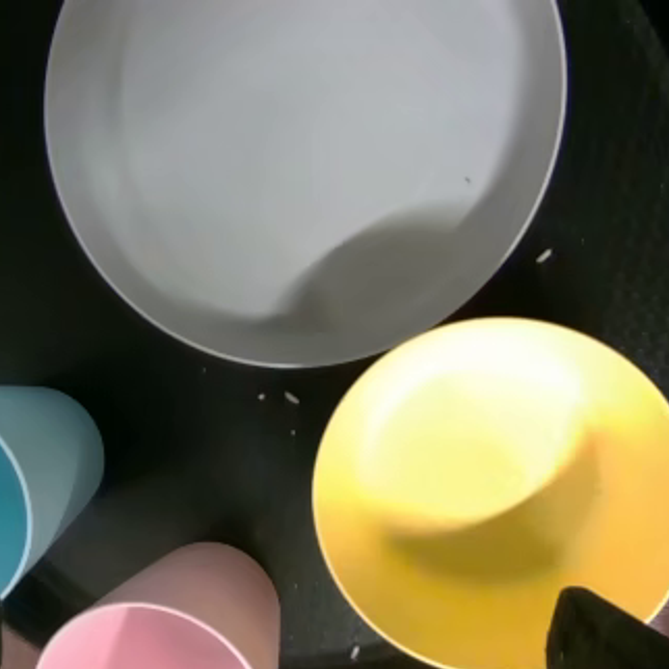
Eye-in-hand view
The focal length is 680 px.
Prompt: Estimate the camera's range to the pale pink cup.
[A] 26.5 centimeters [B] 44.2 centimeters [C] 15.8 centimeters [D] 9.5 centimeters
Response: [A] 26.5 centimeters

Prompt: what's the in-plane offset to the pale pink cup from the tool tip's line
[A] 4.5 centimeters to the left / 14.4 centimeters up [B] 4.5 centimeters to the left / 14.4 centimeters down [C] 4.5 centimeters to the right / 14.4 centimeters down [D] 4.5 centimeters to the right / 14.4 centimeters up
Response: [B] 4.5 centimeters to the left / 14.4 centimeters down

